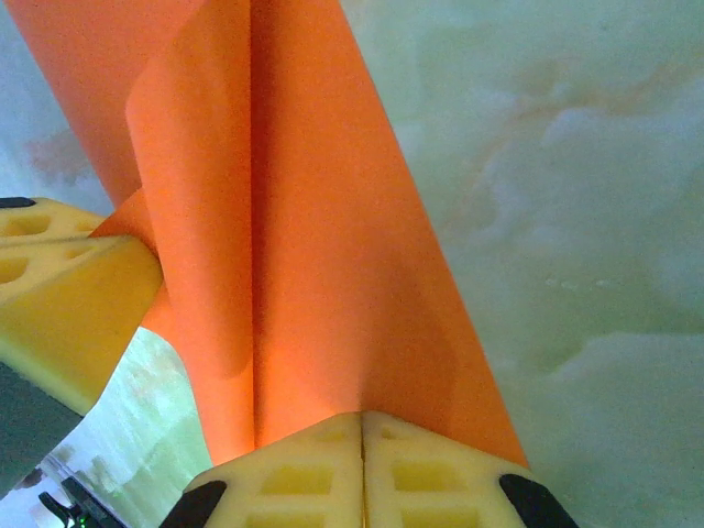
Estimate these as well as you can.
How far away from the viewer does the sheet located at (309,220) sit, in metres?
0.078 m

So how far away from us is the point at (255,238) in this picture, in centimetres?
8.9 cm

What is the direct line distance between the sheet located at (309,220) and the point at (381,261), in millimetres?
16 mm

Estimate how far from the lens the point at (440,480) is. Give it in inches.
2.8 in

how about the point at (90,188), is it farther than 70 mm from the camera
yep

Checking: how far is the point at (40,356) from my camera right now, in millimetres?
87 mm

